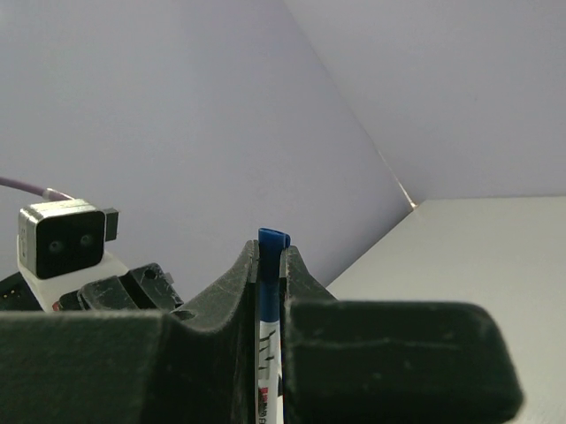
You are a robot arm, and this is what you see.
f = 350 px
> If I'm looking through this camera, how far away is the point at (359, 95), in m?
around 0.824m
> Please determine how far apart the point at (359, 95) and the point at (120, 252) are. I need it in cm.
around 63.1cm
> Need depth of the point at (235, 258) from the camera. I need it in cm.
around 77.6cm
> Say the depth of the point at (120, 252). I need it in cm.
around 69.4cm
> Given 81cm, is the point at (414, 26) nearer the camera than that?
yes
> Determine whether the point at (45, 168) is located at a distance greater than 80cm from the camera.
no
